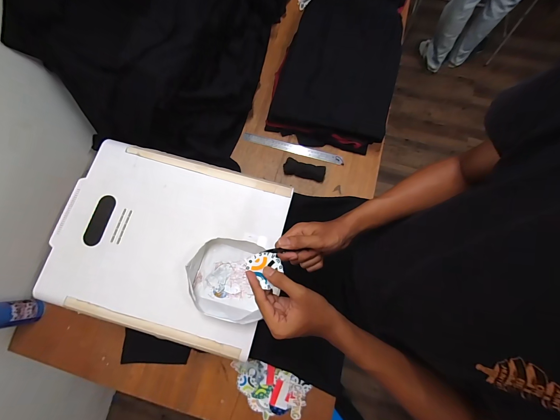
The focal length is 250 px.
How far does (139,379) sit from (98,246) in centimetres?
37.8

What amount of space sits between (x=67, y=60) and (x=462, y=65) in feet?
7.463

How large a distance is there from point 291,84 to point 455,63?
1654 millimetres

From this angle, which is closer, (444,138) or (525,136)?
(525,136)

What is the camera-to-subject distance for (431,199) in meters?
0.421

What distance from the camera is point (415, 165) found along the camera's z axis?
1.617 m

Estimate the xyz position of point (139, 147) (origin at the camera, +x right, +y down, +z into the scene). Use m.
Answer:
(-0.362, -0.160, 0.654)

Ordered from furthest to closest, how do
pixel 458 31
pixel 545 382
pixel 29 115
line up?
pixel 458 31, pixel 29 115, pixel 545 382

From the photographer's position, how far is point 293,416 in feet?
2.084

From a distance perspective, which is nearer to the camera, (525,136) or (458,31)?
(525,136)

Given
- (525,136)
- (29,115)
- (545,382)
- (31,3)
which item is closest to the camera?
(545,382)

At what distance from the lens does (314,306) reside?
1.159 ft

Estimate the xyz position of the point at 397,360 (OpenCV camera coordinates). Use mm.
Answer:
(163, 209, 352)

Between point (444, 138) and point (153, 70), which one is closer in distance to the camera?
point (153, 70)

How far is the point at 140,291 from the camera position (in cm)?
56.0

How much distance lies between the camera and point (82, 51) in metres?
0.541

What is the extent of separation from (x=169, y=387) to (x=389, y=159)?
1.591 metres

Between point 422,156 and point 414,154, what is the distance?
5.7 cm

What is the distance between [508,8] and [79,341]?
244.6cm

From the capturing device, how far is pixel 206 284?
1.828 feet

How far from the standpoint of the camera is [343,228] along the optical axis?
42.1 cm

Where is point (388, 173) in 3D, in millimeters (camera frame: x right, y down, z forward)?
(686, -227, 1597)

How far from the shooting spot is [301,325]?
1.150ft
